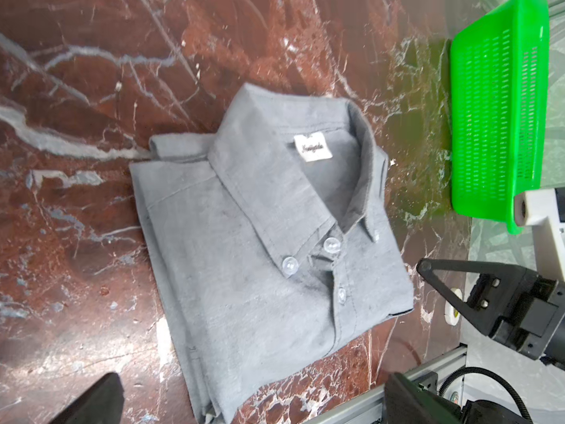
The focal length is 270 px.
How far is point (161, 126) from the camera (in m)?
0.186
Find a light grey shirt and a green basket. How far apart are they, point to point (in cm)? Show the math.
Light grey shirt: at (280, 269), depth ≈ 19.0 cm
Green basket: at (498, 53), depth ≈ 41.4 cm
Difference in the image plane ≈ 46.3 cm
Depth difference = 41.4 - 19.0 = 22.4 cm
Distance = √(difference in the image plane² + depth difference²) = √(46.3² + 22.4²) = 51.4 cm
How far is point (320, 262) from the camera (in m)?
0.205
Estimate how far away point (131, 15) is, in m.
0.170
